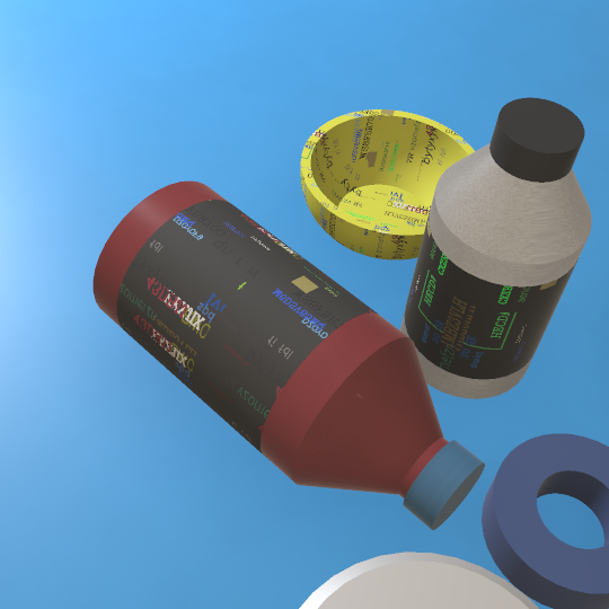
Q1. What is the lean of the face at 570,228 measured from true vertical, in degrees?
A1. 34

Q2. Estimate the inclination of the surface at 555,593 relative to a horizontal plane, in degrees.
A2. 90

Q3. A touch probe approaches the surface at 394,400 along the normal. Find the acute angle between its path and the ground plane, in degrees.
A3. 56

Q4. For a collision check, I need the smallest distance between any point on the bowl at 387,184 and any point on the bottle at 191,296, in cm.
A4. 3.7

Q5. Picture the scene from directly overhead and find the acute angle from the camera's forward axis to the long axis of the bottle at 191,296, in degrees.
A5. 51

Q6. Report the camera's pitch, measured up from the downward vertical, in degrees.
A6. 40

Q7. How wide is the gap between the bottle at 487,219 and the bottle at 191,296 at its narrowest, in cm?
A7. 1.8

